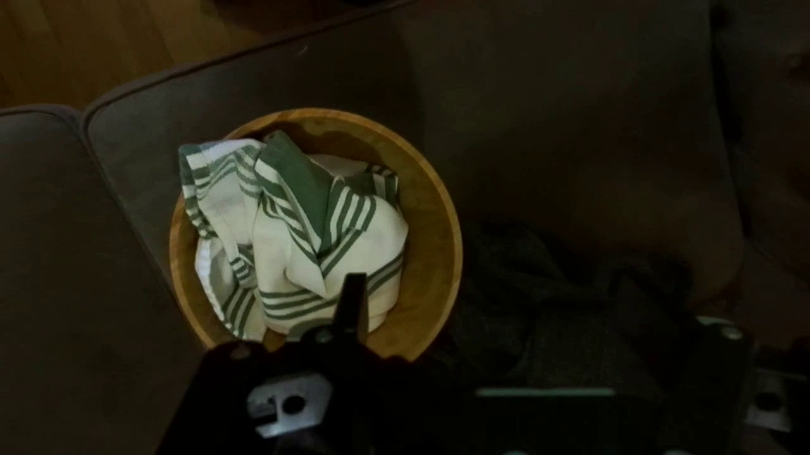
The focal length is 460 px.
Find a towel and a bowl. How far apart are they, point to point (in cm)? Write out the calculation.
Towel: at (296, 218), depth ≈ 45.4 cm
Bowl: at (330, 131), depth ≈ 47.7 cm
Gap in the image plane ≈ 9.5 cm
Depth gap = 47.7 - 45.4 = 2.3 cm
Distance = √(gap in the image plane² + depth gap²) = √(9.5² + 2.3²) = 9.8 cm
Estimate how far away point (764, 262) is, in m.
0.717
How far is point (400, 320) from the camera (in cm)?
51.9
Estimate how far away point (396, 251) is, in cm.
48.2
